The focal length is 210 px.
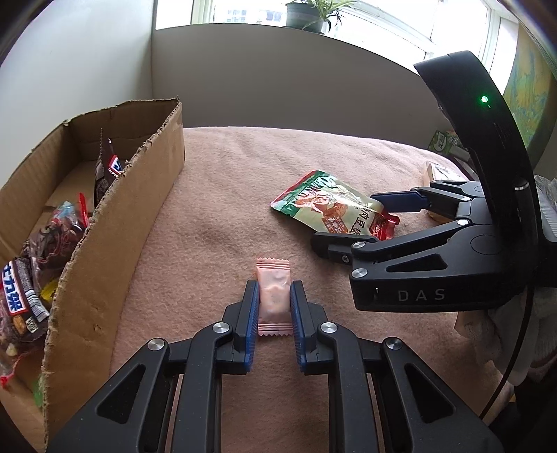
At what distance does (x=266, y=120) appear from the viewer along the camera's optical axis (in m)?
0.631

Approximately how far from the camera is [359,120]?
65.1 cm

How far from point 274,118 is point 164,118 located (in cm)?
55.1

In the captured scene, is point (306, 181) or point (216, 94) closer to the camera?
point (306, 181)

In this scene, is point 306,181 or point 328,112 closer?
point 306,181

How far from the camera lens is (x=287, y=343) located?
0.109 m

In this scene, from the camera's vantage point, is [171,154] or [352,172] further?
[352,172]

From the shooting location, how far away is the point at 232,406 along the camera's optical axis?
0.081 meters

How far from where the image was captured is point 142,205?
4.40 inches

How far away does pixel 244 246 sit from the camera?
0.475 ft

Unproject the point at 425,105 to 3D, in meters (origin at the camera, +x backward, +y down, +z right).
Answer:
(-0.587, -0.504, 0.604)

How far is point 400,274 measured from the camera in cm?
7.6

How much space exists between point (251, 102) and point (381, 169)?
0.508 m

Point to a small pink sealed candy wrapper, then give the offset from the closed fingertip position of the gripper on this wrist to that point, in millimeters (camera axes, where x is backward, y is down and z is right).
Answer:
[273,296], offset (11, 3, 0)

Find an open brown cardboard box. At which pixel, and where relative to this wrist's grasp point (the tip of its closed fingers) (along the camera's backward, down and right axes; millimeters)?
(115, 244), offset (46, -28, -79)

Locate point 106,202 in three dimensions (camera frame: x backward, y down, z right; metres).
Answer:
(-0.070, -0.012, -0.072)

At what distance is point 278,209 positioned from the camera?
0.537ft

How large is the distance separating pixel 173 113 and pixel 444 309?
19.2cm

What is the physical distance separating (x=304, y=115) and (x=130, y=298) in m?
0.698
